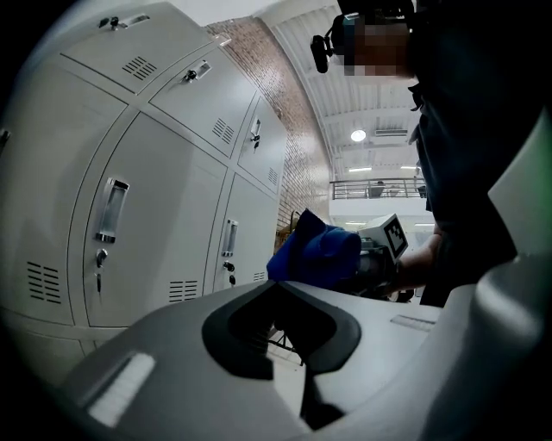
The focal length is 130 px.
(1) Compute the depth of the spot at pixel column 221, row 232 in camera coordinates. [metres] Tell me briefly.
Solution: The range from the camera to the spot at pixel column 221, row 232 is 0.341 m.
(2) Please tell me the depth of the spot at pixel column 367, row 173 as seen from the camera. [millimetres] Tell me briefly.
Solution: The camera sees the spot at pixel column 367, row 173 at a depth of 4479 mm.
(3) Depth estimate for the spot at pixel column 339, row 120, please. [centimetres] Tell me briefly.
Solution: From the lens, the spot at pixel column 339, row 120 is about 346.5 cm away.
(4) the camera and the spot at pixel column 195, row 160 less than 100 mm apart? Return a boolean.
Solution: false
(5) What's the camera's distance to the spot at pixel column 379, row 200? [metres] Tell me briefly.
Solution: The depth of the spot at pixel column 379, row 200 is 3.824 m.
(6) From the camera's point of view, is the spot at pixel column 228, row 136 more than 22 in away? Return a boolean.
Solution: false
